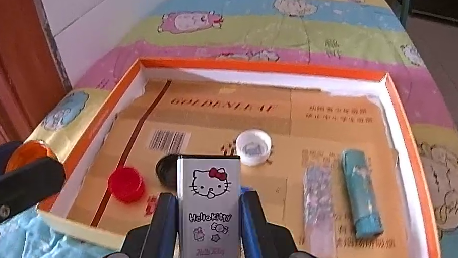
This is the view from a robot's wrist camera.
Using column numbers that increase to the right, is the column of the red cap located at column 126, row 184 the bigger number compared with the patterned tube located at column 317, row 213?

No.

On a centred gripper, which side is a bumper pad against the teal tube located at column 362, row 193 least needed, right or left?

Left.

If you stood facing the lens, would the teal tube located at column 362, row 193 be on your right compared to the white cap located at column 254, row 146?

No.

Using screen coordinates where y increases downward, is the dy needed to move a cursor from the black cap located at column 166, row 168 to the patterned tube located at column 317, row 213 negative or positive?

Positive.

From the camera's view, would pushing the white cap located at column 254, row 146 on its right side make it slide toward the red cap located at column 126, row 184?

Yes.

